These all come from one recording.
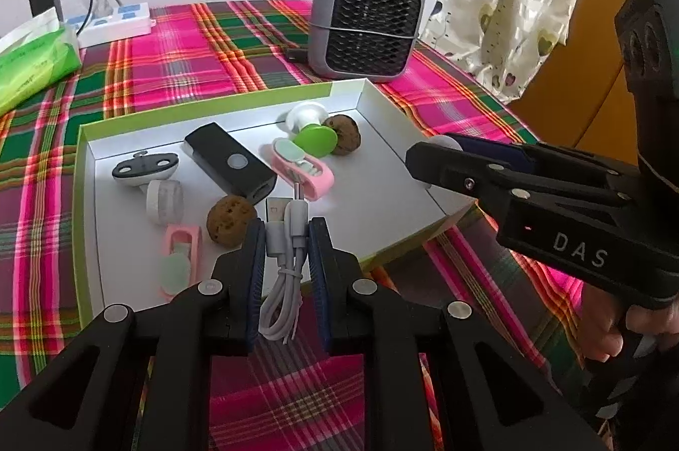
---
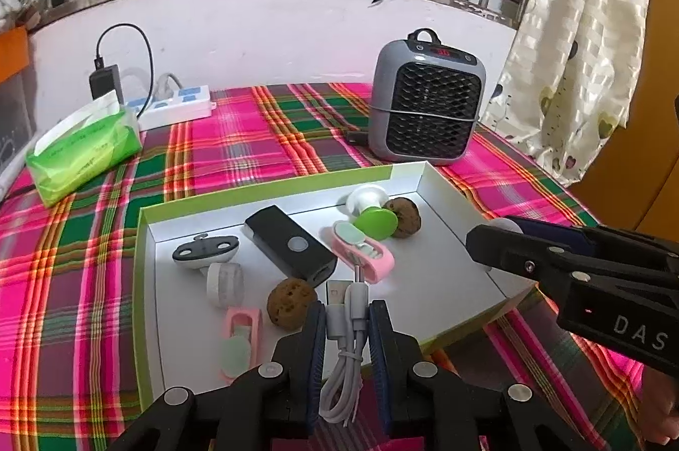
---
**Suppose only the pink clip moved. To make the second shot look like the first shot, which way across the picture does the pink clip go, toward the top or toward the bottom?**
Toward the top

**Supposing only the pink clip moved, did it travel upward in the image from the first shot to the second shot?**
No

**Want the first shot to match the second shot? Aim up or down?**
Up

